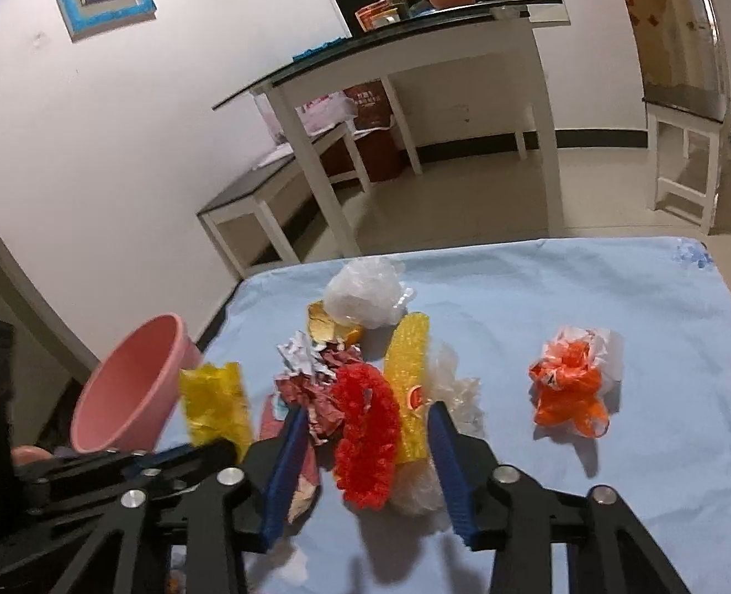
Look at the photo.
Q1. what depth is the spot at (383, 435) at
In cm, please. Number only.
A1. 12.0

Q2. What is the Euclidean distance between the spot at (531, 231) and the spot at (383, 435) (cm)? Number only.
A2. 118.5

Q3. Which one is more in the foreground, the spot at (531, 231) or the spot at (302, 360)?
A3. spot at (302, 360)

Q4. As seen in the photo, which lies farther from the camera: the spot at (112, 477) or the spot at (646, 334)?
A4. spot at (646, 334)

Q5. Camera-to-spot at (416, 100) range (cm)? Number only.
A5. 166.2

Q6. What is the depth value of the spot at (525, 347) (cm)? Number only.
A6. 21.7

